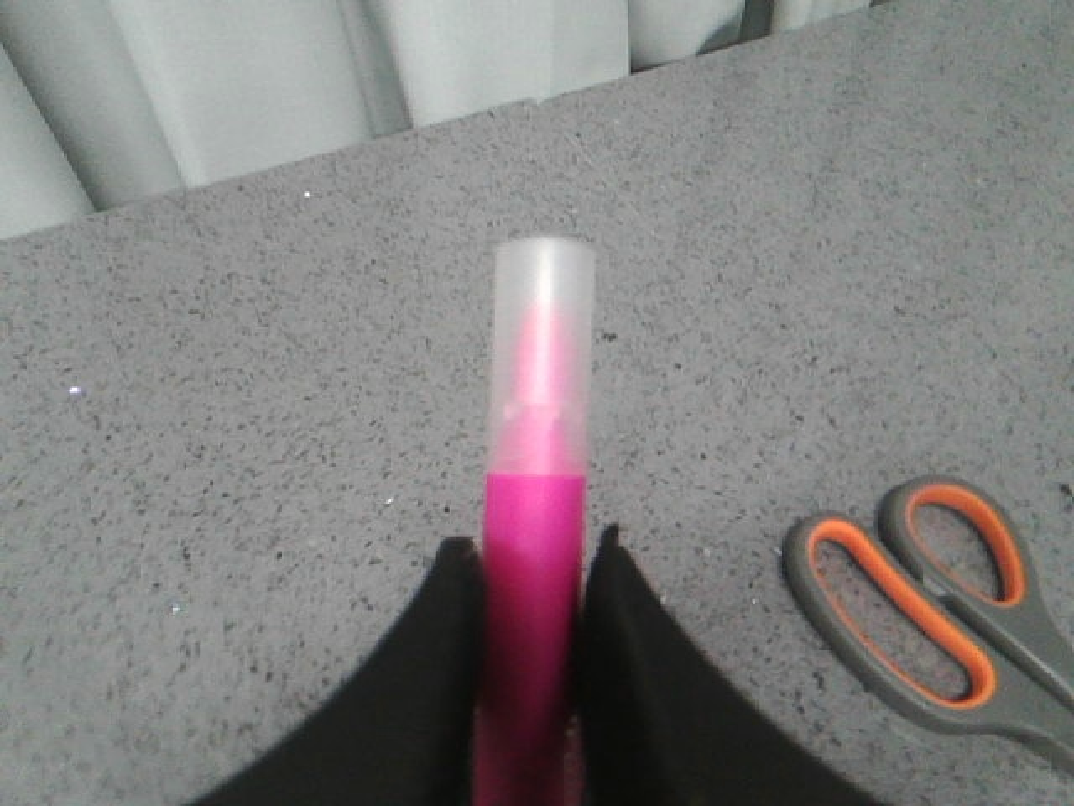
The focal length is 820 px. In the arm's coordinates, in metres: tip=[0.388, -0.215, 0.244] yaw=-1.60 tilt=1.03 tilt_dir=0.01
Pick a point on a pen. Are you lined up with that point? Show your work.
Pen: pixel (537, 554)
Spot straight below the gripper: (534, 604)
Gap right in the image ~ 0.000 m
Gap up in the image ~ 0.000 m
Image right, in the arm's axes = (cos(yaw), sin(yaw)) = (cos(-1.60), sin(-1.60)) = (-0.029, -1.000)
Image up, in the arm's axes = (-sin(yaw), cos(yaw)) = (1.000, -0.029)
Move = gap right * image right + gap up * image up = 0.000 * (-0.029, -1.000) + 0.000 * (1.000, -0.029) = (0.000, 0.000) m
Target = tip + move = (0.388, -0.215) + (0.000, 0.000) = (0.388, -0.215) m
Length of the move = sqrt(0.000**2 + 0.000**2) = 0.000 m
Lined up (within 0.02 m)? 0.000 < 0.02, so yes
